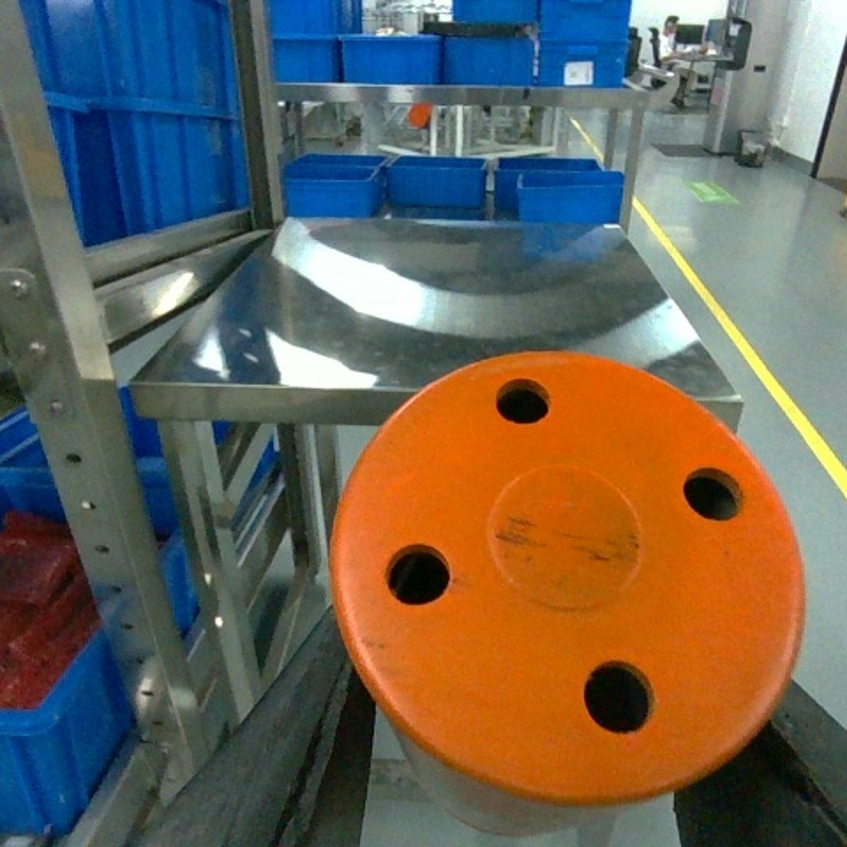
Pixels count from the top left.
**Question:** Can I get the width of the round orange cap at 569,565?
**Answer:** 4.4 centimeters

**Question:** In this picture, how far from the camera is the round orange cap at 569,565?
**Answer:** 6.5 centimeters

